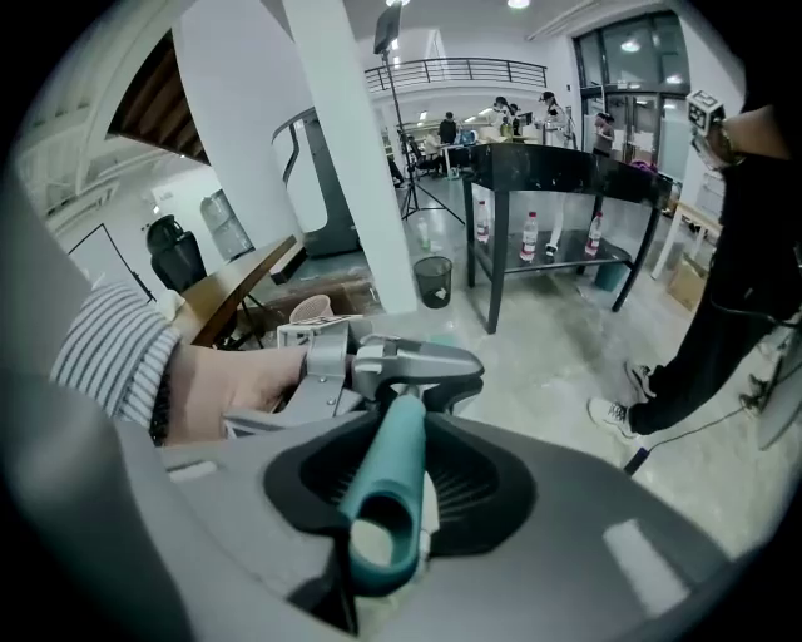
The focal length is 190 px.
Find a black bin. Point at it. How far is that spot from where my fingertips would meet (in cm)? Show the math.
Where the fingertips would meet: pixel (390, 407), depth ≈ 10.7 cm
Black bin: pixel (432, 280), depth ≈ 110.1 cm
Ahead = object depth − fingertip depth = 110.1 − 10.7 = 99.4 cm
Right of the fingertips ≈ 19.1 cm
Down from the fingertips ≈ -28.2 cm
Distance = √(ahead² + right² + down²) = √(99.4² + 19.1² + (-28.2)²) = 105.1 cm
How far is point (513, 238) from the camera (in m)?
0.982
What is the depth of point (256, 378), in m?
0.111
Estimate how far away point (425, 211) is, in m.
1.521
